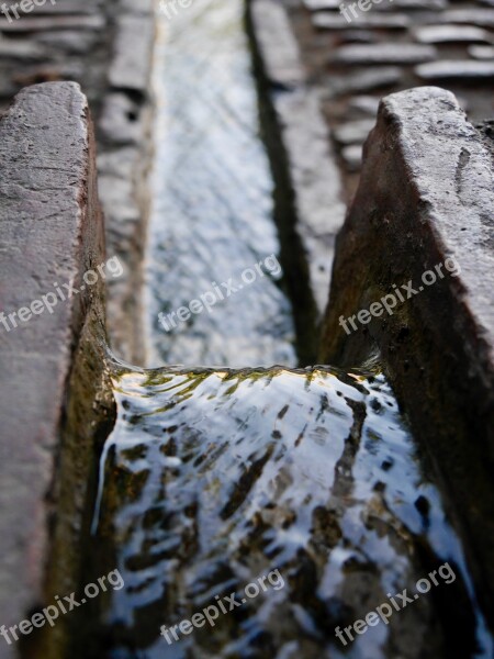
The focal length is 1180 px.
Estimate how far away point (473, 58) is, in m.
1.57
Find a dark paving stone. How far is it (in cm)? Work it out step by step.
Position in the image: (383, 54)
Endpoints: (330, 57), (436, 52)
Apparent size = sqrt((436 - 330)**2 + (57 - 52)**2) = 106 px
Real size ~ 14.0 cm
Distance from the camera = focal length * real size / apparent size = 1180 * 14.0 / 106 = 155.8 cm
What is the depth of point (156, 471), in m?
0.80
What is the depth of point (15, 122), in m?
0.94
